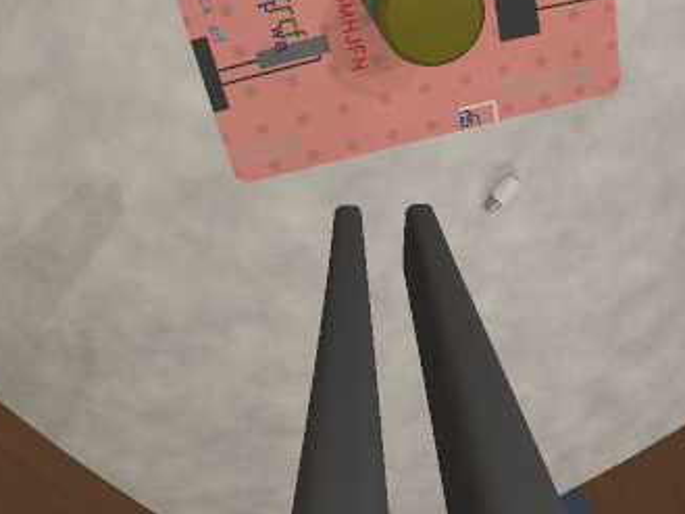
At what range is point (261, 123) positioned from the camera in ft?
1.65

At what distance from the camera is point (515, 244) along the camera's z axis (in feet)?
1.96

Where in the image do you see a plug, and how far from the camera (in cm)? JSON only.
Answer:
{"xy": [502, 192], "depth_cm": 54.2}

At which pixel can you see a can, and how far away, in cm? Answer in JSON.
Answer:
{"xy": [421, 3], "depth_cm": 33.9}

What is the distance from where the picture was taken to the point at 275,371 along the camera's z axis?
665mm

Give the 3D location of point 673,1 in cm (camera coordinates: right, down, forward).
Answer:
(29.8, -21.8, 46.8)

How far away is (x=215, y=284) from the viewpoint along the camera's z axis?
1.944ft

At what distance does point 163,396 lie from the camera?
676 mm

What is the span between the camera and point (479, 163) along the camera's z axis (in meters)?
0.54

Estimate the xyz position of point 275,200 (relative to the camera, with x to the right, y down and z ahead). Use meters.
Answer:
(-0.059, -0.049, 0.546)

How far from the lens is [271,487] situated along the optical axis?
0.79 m

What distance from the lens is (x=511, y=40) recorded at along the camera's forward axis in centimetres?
47.9
